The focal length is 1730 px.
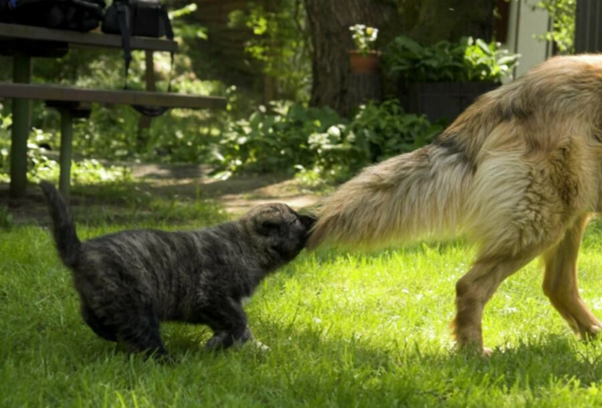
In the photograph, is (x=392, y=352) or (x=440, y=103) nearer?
(x=392, y=352)

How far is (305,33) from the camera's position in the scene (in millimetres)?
29721

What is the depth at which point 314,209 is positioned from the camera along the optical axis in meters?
8.15

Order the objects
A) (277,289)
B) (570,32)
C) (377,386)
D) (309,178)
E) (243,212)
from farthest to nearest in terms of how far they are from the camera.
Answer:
(570,32)
(309,178)
(243,212)
(277,289)
(377,386)

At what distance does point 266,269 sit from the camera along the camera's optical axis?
8032 mm

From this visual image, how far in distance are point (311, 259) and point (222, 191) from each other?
268 inches

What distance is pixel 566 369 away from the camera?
22.8 ft

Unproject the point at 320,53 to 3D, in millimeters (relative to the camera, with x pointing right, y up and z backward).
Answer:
(230, 1814, -20890)

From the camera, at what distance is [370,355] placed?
7.21 meters

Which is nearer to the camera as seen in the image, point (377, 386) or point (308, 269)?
point (377, 386)

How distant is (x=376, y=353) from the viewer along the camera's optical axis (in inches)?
286

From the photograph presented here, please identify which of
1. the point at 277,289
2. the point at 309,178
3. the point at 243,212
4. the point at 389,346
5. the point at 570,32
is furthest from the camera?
the point at 570,32

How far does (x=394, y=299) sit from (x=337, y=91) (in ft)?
38.2

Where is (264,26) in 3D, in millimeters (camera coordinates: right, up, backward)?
(-656, 3195, -31111)

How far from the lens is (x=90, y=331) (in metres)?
7.76

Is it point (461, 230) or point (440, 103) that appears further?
point (440, 103)

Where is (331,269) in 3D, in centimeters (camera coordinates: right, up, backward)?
(18, -38, -1007)

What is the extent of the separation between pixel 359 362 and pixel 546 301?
2775 millimetres

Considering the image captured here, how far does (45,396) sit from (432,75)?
45.1 feet

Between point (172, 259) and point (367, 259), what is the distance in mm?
3515

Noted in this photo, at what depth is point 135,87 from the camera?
27.5 meters

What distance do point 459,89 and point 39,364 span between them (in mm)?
12578

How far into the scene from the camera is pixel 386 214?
25.8 ft
